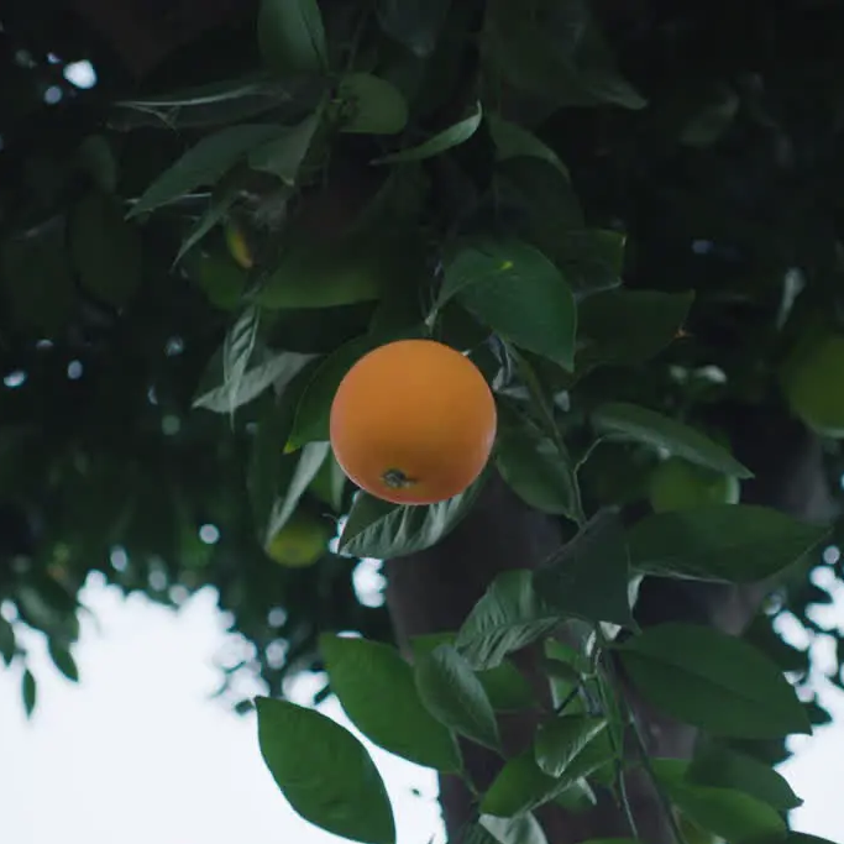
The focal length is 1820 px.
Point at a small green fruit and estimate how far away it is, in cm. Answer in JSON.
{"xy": [837, 384], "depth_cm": 124.1}
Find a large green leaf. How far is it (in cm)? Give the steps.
Pixel: (721, 544)
Endpoints: (627, 546), (822, 539)
Span in the image = √((822 − 627)² + (546 − 539)²) = 195 px
Actual span ≈ 7.8 cm
Distance = focal length × actual span ÷ span in the image = 1820 × 7.8 ÷ 195 = 72.8 cm
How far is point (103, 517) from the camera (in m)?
1.626
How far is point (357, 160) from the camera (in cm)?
97.6
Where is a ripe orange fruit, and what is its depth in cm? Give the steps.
Pixel: (413, 423)
Endpoints: (334, 454), (492, 392)
Span in the image = √((492 − 334)² + (454 − 392)²) = 170 px
Actual span ≈ 6.8 cm
Distance = focal length × actual span ÷ span in the image = 1820 × 6.8 ÷ 170 = 72.8 cm
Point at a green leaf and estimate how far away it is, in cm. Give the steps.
Pixel: (219, 101)
Endpoints: (110, 119), (326, 84)
Span in the image = √((326 − 110)² + (119 − 84)²) = 219 px
Actual span ≈ 9.7 cm
Distance = focal length × actual span ÷ span in the image = 1820 × 9.7 ÷ 219 = 80.6 cm
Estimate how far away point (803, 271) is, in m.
1.279
